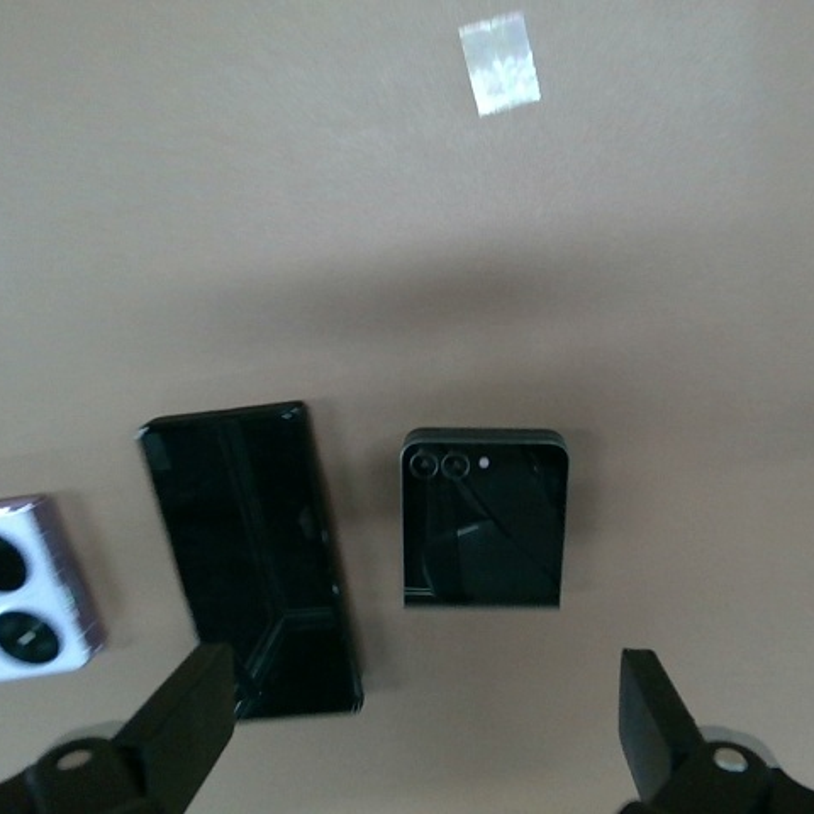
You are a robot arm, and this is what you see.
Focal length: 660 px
How far are you from the lilac phone at 4,584? Measure from the fingertips. In centimetres, please.
=> 23.5 cm.
Tell me the gap between the fingertips and the longer black slab at 250,555. In centimetres, please.
=> 15.7 cm.
how should the end effector move to reach the squarish black folded phone at 485,518, relative to itself
In centimetres, please.
=> Right 1.7 cm, up 0.8 cm and forward 11.9 cm.
